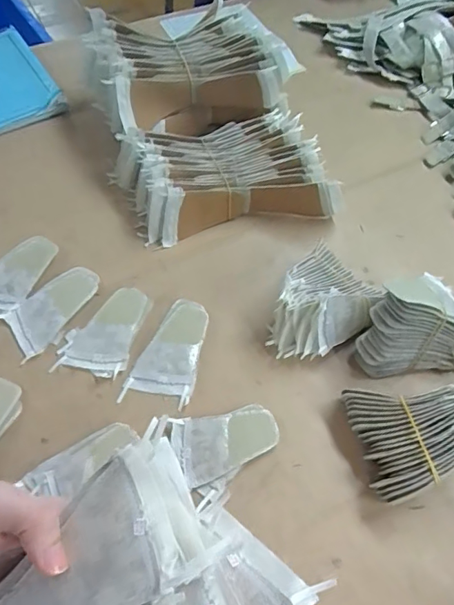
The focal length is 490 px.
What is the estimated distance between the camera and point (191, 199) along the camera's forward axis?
1.711ft

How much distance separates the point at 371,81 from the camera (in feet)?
2.315

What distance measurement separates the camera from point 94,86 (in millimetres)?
584

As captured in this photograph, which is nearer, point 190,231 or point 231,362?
point 231,362

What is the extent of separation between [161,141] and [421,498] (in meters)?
0.434

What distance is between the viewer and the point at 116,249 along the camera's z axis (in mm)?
528

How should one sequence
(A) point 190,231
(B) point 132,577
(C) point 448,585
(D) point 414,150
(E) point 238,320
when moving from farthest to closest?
(D) point 414,150
(A) point 190,231
(E) point 238,320
(C) point 448,585
(B) point 132,577

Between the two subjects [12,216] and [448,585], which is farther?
[12,216]

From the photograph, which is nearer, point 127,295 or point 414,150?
point 127,295

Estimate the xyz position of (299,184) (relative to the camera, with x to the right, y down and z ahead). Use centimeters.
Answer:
(7.8, -12.9, 53.2)

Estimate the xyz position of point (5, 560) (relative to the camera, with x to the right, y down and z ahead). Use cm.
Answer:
(-12.2, 14.2, 26.7)

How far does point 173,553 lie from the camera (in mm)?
231

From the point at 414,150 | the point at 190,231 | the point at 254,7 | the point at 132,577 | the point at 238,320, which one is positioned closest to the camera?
the point at 132,577

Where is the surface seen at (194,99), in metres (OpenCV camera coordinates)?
(-0.038, -0.240, 0.573)

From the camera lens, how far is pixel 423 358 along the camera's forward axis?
1.503 feet

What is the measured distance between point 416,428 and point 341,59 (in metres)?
0.561

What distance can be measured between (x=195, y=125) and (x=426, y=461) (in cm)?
44.5

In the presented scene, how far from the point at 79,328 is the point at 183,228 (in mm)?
158

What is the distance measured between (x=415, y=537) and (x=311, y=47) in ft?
2.203

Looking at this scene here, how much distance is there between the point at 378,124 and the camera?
659mm

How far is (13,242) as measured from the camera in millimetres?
528

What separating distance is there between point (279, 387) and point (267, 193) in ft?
0.731

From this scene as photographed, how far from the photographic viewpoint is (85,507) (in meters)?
0.244
